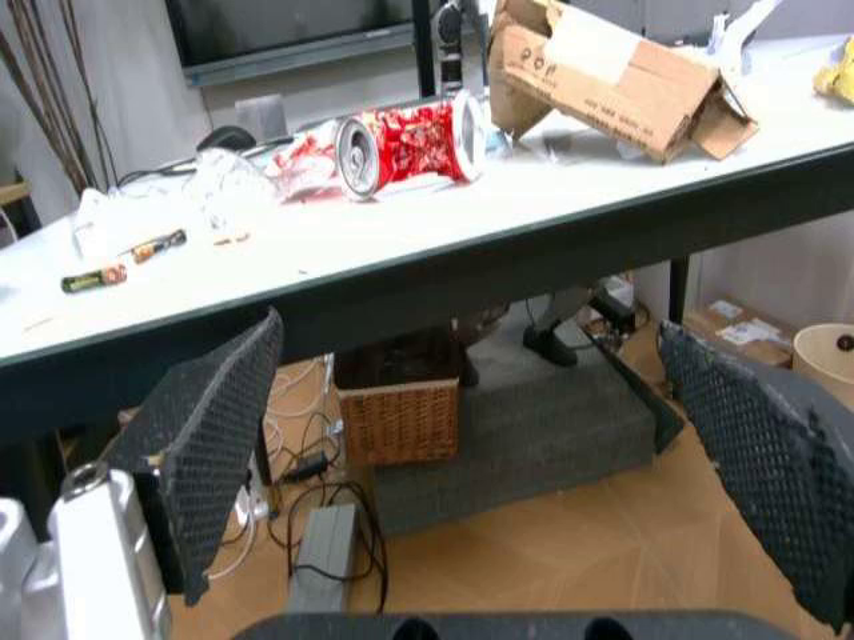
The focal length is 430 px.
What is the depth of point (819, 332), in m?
1.073
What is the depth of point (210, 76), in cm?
223.3
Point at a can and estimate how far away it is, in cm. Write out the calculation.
Position in the image: (383, 147)
Endpoints: (337, 159), (484, 133)
Apparent size = sqrt((484 - 337)^2 + (159 - 133)^2) = 149 px
True size: about 13.1 cm
Distance = focal length * true size / apparent size = 430 * 13.1 / 149 = 37.8 cm
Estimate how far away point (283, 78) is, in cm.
241.1
